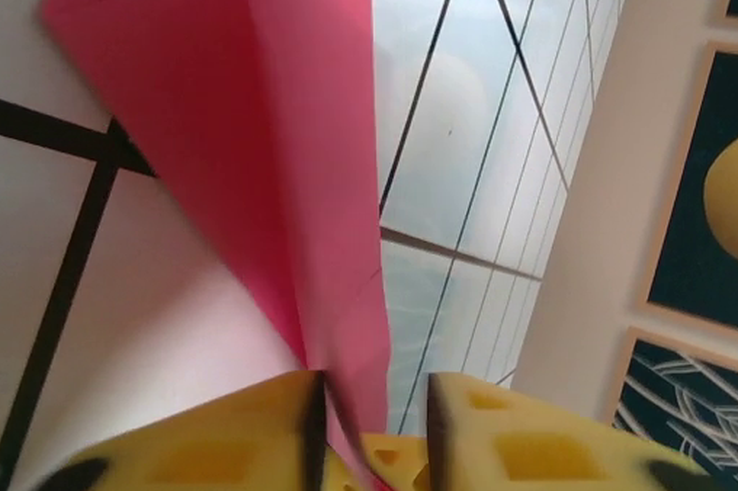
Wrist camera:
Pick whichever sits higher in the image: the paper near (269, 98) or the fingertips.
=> The paper near (269, 98)
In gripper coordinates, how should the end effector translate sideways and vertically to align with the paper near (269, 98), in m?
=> Left by 0.019 meters, up by 0.041 meters
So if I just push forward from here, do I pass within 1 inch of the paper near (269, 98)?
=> No
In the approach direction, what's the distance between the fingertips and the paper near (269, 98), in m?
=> About 0.029 meters
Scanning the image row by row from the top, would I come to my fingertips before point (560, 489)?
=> Yes
